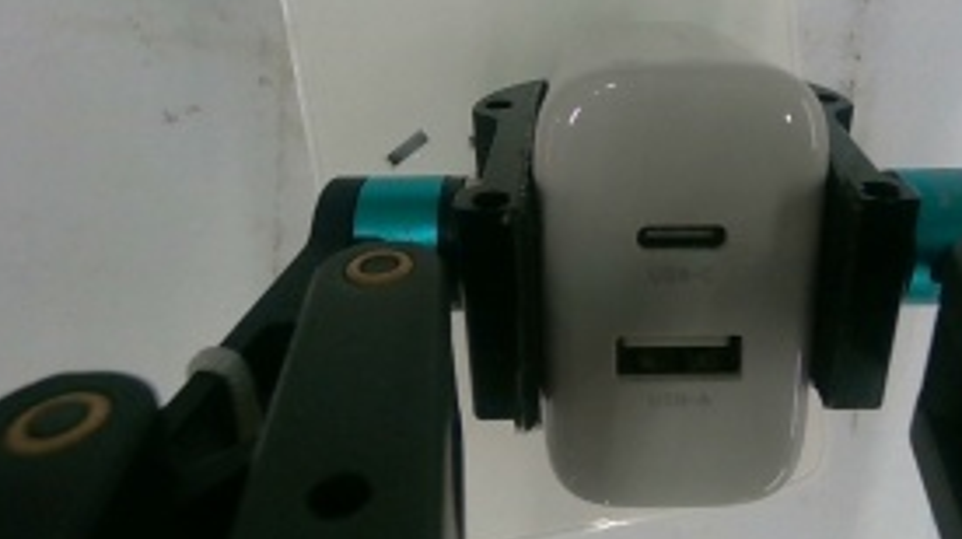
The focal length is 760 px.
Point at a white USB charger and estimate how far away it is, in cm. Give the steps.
Position in the image: (676, 285)
Opposite edges: (547, 283), (813, 283)
Apparent span = 813 - 547 = 266 px
True span ≈ 3.2 cm
Distance from the camera = focal length × true span / apparent span = 760 × 3.2 / 266 = 9.1 cm
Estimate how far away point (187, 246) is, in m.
0.154
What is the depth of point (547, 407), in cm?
9.9
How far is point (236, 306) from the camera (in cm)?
15.7
